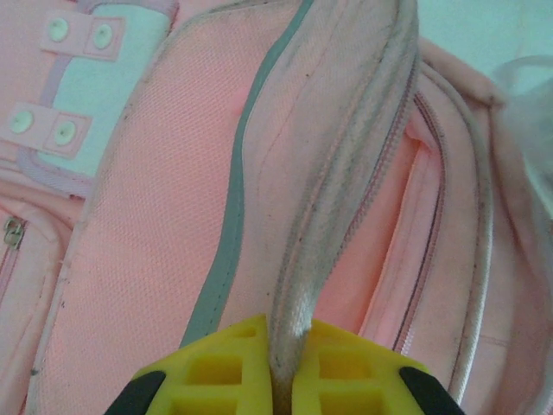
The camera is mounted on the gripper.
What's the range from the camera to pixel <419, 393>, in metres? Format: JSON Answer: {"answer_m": 0.056}
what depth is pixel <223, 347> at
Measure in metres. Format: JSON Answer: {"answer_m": 0.073}
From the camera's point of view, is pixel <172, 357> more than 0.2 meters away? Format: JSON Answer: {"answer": false}
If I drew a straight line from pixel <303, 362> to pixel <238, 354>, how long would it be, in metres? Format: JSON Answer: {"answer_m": 0.014}
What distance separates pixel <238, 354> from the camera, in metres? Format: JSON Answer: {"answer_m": 0.071}
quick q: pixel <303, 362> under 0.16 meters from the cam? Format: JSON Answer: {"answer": true}
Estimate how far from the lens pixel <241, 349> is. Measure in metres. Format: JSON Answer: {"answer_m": 0.072}
